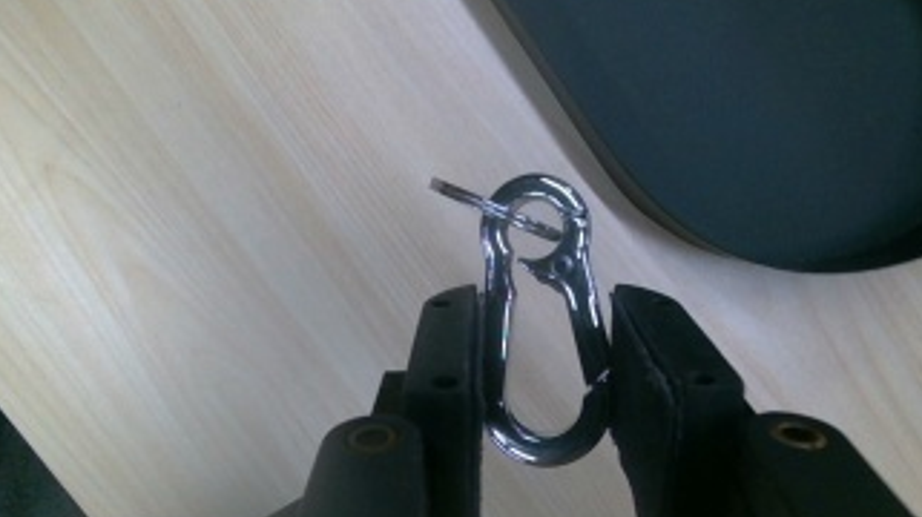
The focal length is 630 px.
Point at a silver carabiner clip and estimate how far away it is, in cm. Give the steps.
Position in the image: (561, 268)
Edge pixels: (507, 184), (568, 461)
Size in the image = √((568 − 507)² + (461 − 184)²) = 284 px
True size ≈ 5.4 cm
Depth = focal length × true size / size in the image = 630 × 5.4 / 284 = 12.0 cm
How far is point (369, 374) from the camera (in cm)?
21.7
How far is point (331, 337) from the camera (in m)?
0.216
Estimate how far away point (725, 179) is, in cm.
20.6
